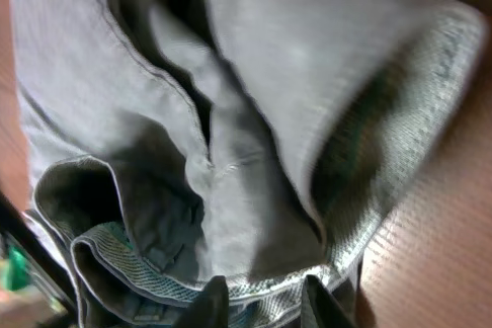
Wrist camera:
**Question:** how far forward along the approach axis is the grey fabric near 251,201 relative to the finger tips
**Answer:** Roughly 3 centimeters ahead of the tips.

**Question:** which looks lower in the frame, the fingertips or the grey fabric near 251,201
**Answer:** In the frame, the fingertips appear lower than the grey fabric near 251,201.

